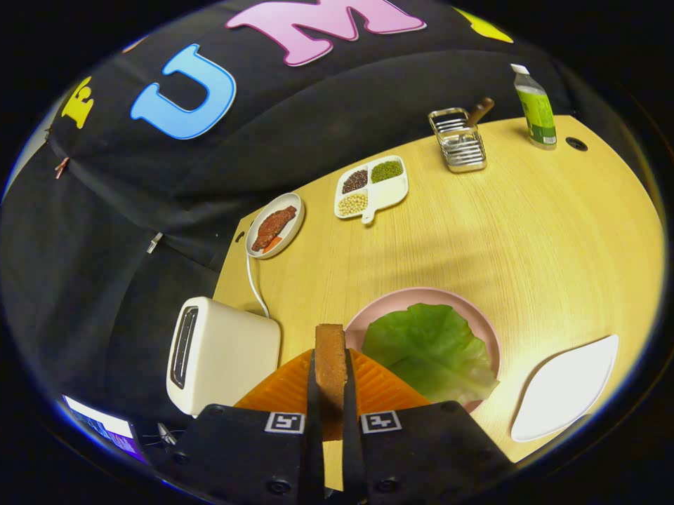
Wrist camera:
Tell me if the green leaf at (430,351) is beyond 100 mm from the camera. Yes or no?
yes

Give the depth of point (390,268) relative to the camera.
336 mm

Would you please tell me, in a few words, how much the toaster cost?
Sorry, the photo can't show that.

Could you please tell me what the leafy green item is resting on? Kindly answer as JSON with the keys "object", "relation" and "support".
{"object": "leafy green item", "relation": "on", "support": "pink plate"}

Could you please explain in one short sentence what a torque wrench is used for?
A torque wrench is used to tighten a bolt or nut to a specific torque.

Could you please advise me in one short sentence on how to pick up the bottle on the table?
Please grip it gently around the middle of its body and keep it upright.

